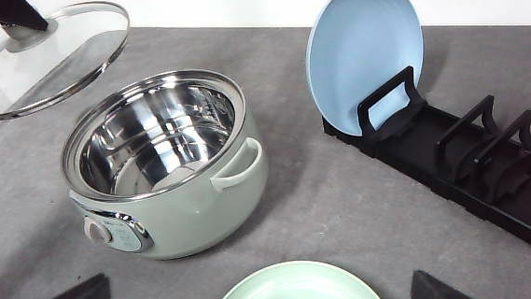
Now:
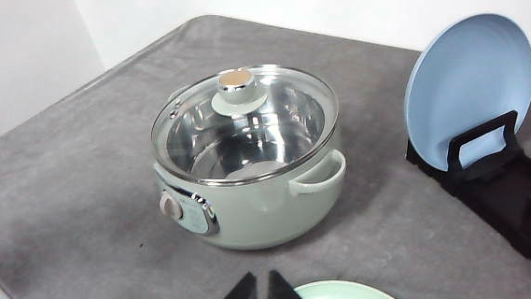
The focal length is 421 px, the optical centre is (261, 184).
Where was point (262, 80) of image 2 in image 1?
[165, 85]
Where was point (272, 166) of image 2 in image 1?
[196, 167]
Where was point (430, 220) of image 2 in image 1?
[357, 185]
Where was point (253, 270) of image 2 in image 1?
[199, 274]
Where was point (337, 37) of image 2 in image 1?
[239, 28]
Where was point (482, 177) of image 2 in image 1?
[395, 134]
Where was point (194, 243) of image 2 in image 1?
[134, 262]
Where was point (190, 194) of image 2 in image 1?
[114, 214]
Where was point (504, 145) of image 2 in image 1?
[408, 100]
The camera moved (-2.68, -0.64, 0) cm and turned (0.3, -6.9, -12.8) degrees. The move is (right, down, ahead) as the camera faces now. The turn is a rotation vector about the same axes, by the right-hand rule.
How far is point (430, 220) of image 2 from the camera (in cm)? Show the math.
In image 1: (357, 185)
Lens distortion: small
Without the rotation = (357, 185) rotated by (-0.3, 6.9, 12.8) degrees = (409, 215)
Disparity in x = 409 - 430 = -21 px
Pixels from centre = 409 - 261 = 148 px
Depth = (focal length * move right - pixels from centre * move ahead) / disparity = (421 * (-2.68) - 148 * 0) / (-21) = (-1128.28 - 0) / (-21) = -1128.28 / (-21) = 53.7 cm
